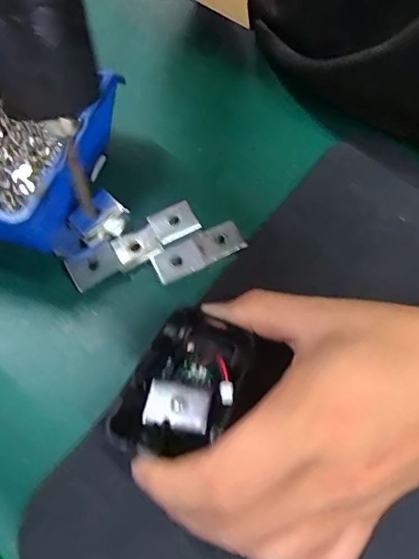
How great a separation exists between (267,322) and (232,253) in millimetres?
67

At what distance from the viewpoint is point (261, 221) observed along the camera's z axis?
268mm

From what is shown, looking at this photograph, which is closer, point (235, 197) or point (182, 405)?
point (182, 405)

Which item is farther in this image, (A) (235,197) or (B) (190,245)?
(A) (235,197)

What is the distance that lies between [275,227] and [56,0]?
17.6 cm

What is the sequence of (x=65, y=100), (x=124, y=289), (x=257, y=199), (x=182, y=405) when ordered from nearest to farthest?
1. (x=65, y=100)
2. (x=182, y=405)
3. (x=124, y=289)
4. (x=257, y=199)

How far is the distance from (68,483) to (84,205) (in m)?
0.148

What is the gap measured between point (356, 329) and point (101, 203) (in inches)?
6.36

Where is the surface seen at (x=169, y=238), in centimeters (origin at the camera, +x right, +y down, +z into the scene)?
(-2.4, -2.5, 25.6)

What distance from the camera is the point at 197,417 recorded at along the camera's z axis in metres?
0.192

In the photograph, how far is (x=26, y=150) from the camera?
0.260 m

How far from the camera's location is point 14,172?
0.819ft

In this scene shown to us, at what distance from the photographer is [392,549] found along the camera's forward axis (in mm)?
196

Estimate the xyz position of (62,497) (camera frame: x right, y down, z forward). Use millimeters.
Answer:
(-67, 99, 200)

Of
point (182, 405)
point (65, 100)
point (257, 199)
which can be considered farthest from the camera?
point (257, 199)

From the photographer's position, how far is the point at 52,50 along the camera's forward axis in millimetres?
122

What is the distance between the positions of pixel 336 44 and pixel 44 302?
240 millimetres

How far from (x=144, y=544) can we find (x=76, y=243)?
158 millimetres

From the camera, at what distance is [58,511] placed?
0.198 m

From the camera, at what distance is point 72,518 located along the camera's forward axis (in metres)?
0.197

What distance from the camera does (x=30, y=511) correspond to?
0.197 m

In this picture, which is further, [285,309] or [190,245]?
[190,245]

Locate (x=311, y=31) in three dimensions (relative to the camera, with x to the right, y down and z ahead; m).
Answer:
(0.069, -0.167, 0.287)
